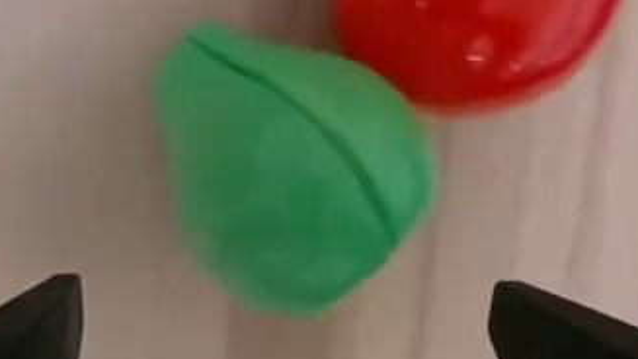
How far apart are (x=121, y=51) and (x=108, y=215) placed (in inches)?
1.49

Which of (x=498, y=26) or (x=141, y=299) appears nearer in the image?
(x=498, y=26)

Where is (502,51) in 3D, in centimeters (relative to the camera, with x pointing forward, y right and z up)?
(12.1, 3.2, 2.3)

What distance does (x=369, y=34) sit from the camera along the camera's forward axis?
0.13 m

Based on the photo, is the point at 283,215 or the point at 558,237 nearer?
the point at 283,215

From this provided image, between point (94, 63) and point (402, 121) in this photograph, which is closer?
point (402, 121)

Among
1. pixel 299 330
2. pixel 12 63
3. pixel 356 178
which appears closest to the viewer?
pixel 356 178

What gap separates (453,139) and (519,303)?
0.219 ft

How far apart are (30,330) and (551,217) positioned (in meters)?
0.14

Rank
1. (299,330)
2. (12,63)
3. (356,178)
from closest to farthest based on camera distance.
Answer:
(356,178) → (12,63) → (299,330)

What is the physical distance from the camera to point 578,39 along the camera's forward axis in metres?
0.13

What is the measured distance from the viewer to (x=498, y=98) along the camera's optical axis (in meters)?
0.12

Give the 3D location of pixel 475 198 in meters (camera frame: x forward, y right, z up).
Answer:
(0.170, 0.039, -0.005)

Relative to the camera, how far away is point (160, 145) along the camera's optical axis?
14.5cm

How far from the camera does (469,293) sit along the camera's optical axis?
173 mm

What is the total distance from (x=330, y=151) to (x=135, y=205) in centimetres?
5.9

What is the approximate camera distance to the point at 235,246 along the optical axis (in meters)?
0.12

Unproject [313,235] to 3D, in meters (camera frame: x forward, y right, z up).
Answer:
(0.110, -0.001, -0.010)

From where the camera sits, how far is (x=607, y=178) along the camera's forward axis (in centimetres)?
18.0

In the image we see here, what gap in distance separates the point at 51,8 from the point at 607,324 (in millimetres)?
122

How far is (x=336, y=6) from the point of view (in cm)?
13.3

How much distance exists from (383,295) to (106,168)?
7.6cm

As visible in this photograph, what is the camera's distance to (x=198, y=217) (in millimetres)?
120
